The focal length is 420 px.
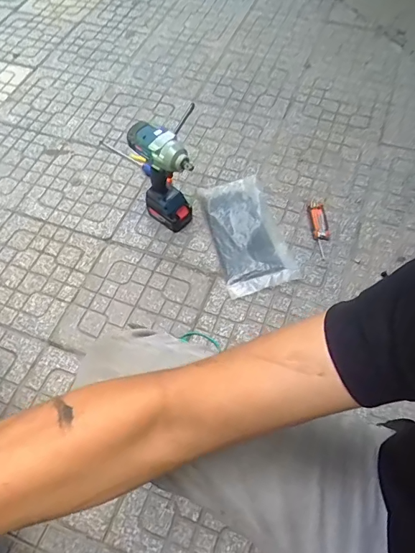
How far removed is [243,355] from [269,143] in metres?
1.039

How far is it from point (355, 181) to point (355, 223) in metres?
0.136

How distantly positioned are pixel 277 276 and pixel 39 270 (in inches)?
23.13

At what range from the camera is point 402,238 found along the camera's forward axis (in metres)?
1.034

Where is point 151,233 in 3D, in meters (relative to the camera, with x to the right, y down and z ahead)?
(-0.146, -0.113, 1.102)

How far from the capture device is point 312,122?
1245 millimetres

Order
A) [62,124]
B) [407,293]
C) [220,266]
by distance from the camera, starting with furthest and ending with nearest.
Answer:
[62,124] → [220,266] → [407,293]

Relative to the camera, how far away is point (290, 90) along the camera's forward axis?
129.7 cm

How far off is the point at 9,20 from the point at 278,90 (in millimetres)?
1132

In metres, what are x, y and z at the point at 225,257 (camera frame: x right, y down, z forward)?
(0.043, -0.046, 1.030)

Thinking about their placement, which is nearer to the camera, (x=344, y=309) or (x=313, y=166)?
(x=344, y=309)

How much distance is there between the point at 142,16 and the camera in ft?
5.310

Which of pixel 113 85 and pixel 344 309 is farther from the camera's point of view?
pixel 113 85

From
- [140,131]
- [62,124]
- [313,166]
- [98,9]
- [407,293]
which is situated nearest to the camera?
[407,293]

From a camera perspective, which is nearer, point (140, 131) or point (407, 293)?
point (407, 293)

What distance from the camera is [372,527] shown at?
1.427 feet

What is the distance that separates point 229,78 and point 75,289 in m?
0.892

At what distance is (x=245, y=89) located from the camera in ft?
4.474

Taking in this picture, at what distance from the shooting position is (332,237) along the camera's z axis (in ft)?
3.444

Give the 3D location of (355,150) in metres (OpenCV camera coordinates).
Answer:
(0.406, -0.347, 1.169)

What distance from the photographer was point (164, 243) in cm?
107.6

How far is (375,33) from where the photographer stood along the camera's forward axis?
1.261 m

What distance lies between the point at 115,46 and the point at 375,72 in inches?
35.98
